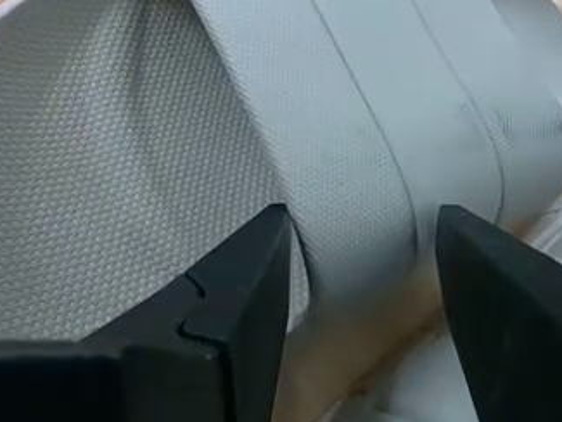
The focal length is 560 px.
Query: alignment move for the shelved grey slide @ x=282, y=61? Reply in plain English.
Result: Needs 1.9 centimeters to the left and 3.0 centimeters up to point at the shelved grey slide @ x=282, y=61.
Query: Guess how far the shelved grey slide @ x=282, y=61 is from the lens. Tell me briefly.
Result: Somewhere near 11.8 centimeters.
